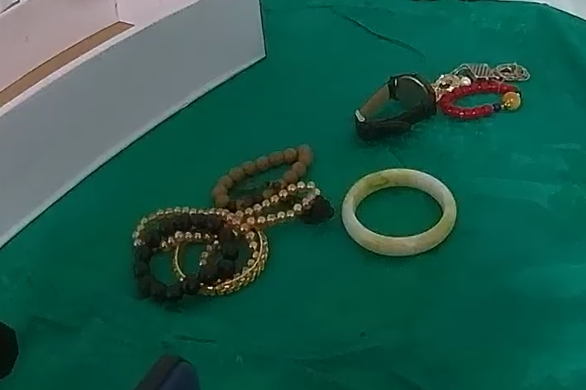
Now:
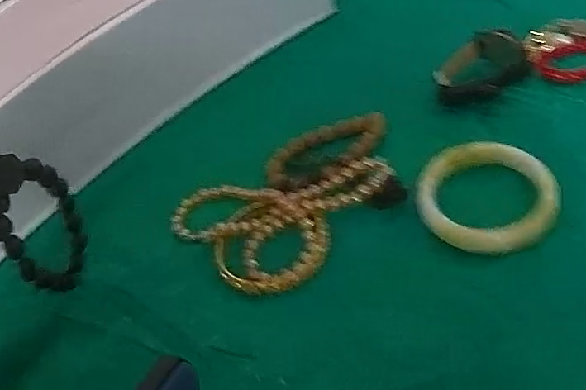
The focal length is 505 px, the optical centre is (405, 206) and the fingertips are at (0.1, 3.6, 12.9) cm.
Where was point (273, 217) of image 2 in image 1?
[222, 231]
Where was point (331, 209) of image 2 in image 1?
[269, 224]
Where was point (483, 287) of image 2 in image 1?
[397, 282]
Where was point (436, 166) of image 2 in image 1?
[356, 188]
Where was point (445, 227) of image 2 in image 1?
[365, 236]
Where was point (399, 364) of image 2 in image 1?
[333, 343]
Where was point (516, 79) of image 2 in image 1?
[424, 117]
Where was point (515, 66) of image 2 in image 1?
[423, 106]
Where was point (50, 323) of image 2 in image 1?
[26, 327]
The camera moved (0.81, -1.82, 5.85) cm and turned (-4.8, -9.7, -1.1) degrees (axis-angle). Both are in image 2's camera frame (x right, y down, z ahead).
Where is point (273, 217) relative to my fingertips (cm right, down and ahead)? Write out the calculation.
Same point in image 1: (222, 231)
Lens distortion: too large to triangulate
Estimated depth ≈ 28.1 cm
Right of the camera ≈ -7.5 cm
Down from the camera ≈ 0.7 cm
Offset = (right, down, depth) - fingertips = (-7.5, 0.7, 28.1) - (0.1, 3.6, 12.9) = (-7.6, -2.9, 15.2) cm
Would the fingertips close on that exact spot? no
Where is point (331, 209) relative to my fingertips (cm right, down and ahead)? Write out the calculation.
Same point in image 1: (269, 224)
Lens distortion: too large to triangulate
Estimated depth ≈ 28.1 cm
Right of the camera = (x - centre x) · depth / focal length = (331 - 405) · 28.1 / 505 = -4.1 cm
Down from the camera = (y - centre y) · depth / focal length = (209 - 206) · 28.1 / 505 = 0.2 cm
Offset = (right, down, depth) - fingertips = (-4.1, 0.2, 28.1) - (0.1, 3.6, 12.9) = (-4.2, -3.4, 15.2) cm
Would the fingertips close on that exact spot? no
